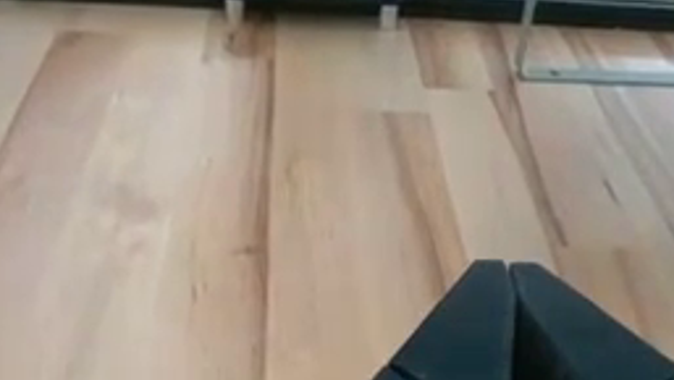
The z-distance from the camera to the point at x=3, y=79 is 51.2 centimetres.
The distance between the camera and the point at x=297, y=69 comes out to 54.4 centimetres.
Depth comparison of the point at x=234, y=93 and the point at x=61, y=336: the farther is the point at x=234, y=93.
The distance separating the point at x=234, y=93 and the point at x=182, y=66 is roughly 4.5 centimetres.
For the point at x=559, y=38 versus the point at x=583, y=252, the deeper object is the point at x=559, y=38.
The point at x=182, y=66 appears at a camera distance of 53.8 centimetres.
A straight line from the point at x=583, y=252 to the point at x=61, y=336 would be 23.9 centimetres long.
